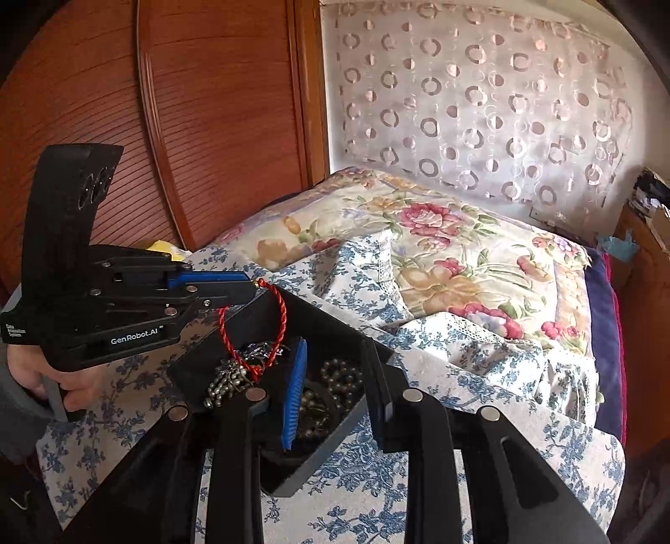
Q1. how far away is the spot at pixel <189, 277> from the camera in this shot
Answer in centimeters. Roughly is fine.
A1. 15 cm

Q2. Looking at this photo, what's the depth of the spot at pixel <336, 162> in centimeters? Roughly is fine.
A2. 218 cm

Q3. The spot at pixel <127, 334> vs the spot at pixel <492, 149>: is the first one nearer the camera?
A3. yes

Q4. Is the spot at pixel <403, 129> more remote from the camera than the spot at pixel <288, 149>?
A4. yes

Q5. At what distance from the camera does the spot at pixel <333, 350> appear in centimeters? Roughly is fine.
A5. 22 cm

